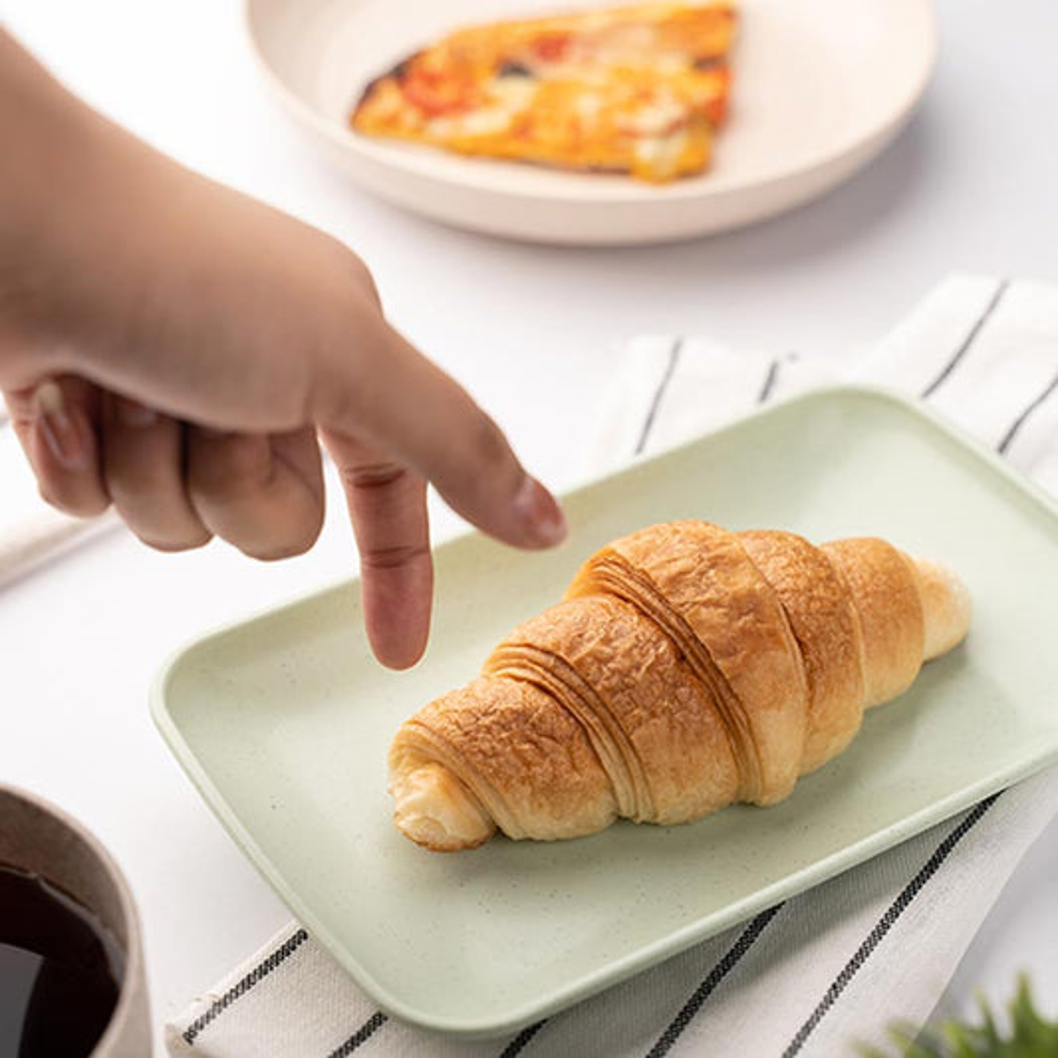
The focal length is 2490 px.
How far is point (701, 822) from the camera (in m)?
0.54
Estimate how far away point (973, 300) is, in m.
0.68
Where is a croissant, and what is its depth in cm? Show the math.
Location: (671, 683)
Edges: (390, 791), (953, 576)
Apparent size = sqrt((953 - 390)^2 + (791 - 576)^2) = 603 px
True size ≈ 13.0 cm
Depth = focal length * true size / apparent size = 2490 * 13.0 / 603 = 53.7 cm
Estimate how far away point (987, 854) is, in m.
0.54
